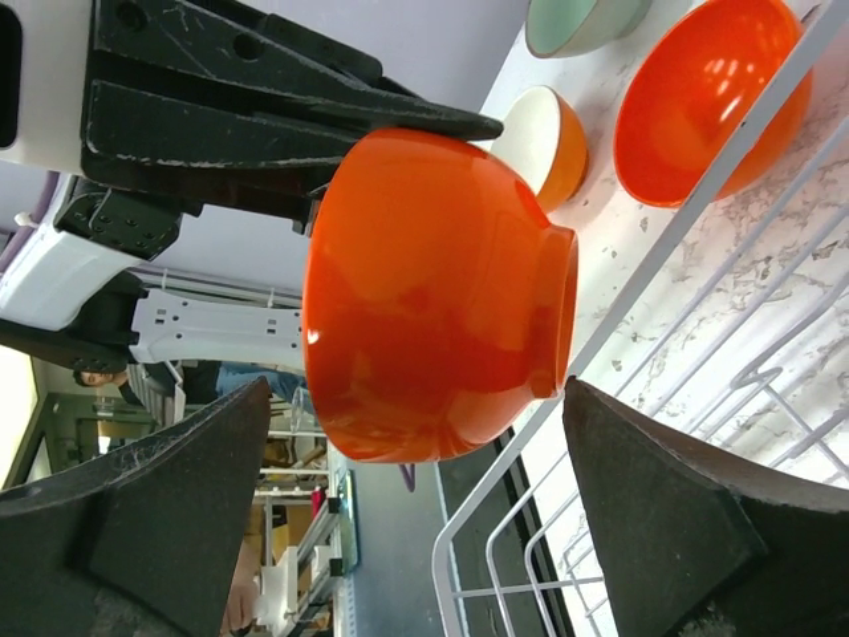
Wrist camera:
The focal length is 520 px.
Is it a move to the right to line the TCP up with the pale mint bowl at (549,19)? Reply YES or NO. YES.
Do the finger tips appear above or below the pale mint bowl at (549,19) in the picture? Below.
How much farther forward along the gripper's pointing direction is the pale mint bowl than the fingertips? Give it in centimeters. 40.9
